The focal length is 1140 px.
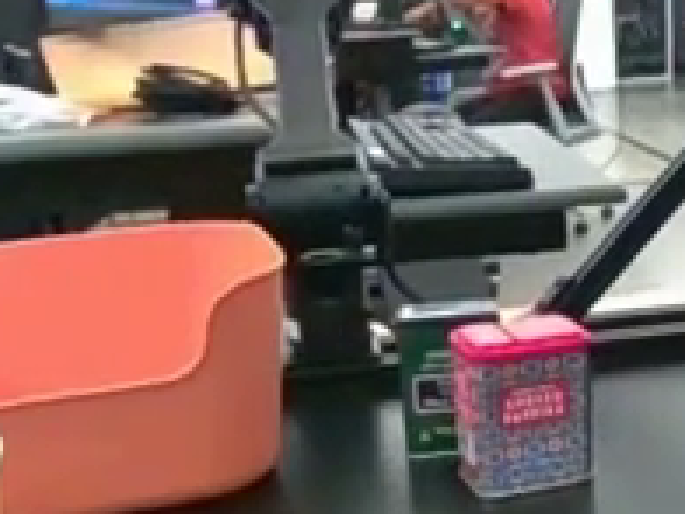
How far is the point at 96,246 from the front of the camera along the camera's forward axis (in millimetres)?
721

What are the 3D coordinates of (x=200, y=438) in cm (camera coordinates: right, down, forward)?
(-7.0, 9.3, 58.8)

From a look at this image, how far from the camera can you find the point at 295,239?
738mm

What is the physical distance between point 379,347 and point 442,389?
0.159 m

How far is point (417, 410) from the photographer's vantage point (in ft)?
2.055

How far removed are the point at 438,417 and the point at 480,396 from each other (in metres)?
0.071

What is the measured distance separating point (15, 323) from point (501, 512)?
1.079 feet

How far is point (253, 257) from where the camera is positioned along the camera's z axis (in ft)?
2.268

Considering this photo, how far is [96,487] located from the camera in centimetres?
58.1

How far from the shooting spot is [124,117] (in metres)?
1.200

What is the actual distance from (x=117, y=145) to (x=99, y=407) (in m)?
0.571

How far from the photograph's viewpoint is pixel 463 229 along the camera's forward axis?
1107 mm

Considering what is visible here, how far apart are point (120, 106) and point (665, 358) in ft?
2.305

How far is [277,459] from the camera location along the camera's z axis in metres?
0.632

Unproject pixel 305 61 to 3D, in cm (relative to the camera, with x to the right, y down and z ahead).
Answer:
(-2.0, -12.3, 75.5)

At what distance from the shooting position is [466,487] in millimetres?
584

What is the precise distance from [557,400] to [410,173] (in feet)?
1.887

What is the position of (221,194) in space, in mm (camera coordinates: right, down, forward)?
(-109, -56, 1117)

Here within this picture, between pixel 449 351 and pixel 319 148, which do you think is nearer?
pixel 449 351
